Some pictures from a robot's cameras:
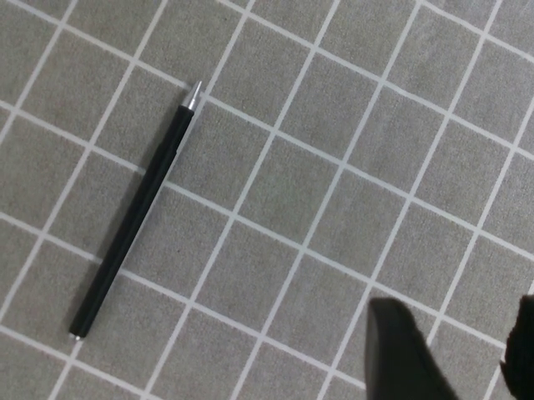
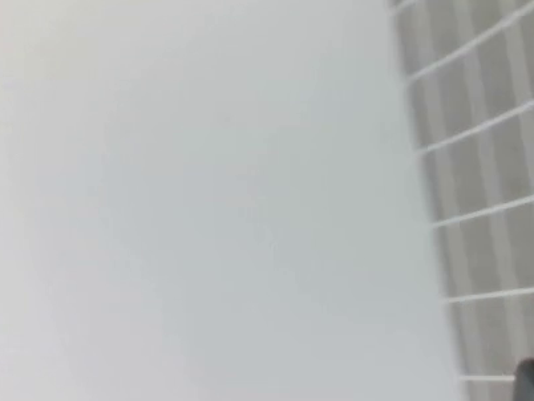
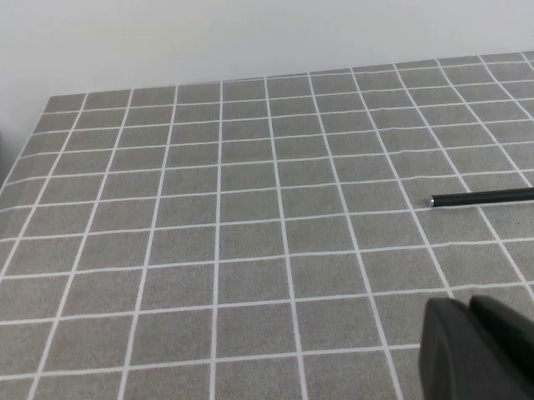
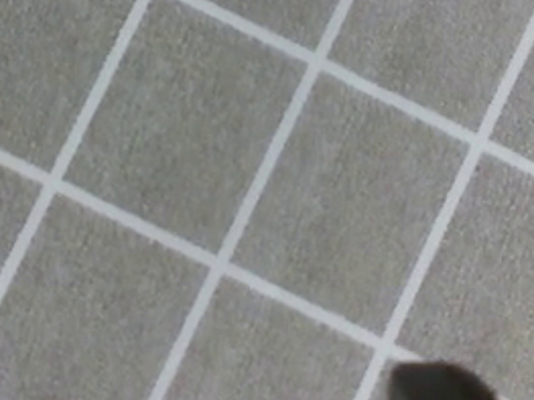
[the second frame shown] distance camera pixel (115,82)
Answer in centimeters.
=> Looks like 49.3 centimetres.
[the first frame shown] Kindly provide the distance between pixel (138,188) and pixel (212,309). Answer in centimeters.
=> They're about 7.2 centimetres apart.
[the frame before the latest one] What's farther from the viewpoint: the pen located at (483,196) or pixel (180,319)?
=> It's the pen located at (483,196).
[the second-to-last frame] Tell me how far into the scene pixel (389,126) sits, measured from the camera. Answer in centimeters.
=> About 47.5 centimetres.
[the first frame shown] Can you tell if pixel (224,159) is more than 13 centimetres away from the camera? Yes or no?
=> yes
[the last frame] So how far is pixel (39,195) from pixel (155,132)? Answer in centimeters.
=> Around 2.8 centimetres, point to point.
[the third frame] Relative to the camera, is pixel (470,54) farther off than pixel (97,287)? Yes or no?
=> yes
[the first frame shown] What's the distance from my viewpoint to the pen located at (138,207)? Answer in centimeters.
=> It's about 25.4 centimetres away.
